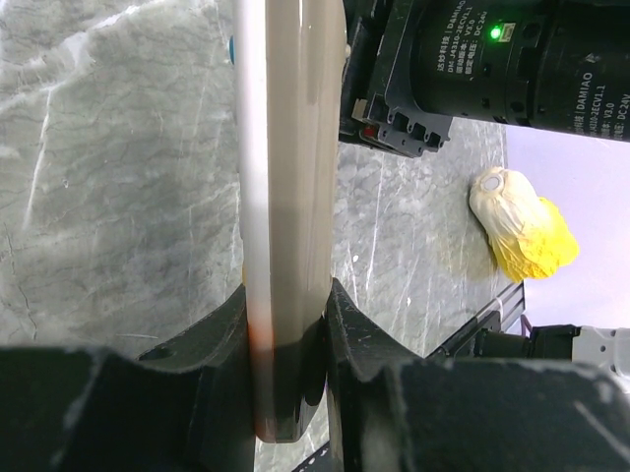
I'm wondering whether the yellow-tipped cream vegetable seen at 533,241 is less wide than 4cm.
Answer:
No
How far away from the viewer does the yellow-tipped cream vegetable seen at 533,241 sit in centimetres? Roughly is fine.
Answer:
55cm
